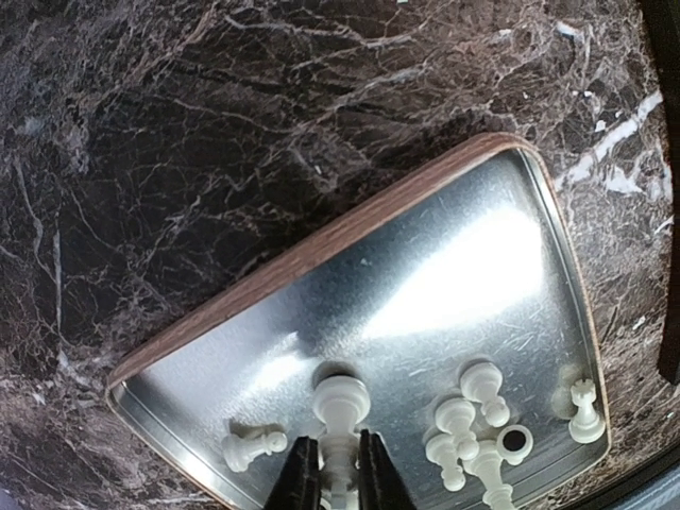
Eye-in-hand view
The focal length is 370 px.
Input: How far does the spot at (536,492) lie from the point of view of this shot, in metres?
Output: 0.138 metres
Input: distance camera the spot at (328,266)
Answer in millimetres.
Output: 108 millimetres
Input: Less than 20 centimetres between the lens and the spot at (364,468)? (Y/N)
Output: Y
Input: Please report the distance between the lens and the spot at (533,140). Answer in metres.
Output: 0.096 metres
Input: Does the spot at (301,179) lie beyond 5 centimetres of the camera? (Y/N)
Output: Y
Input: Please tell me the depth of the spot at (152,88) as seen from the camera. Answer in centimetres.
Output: 9.2 centimetres
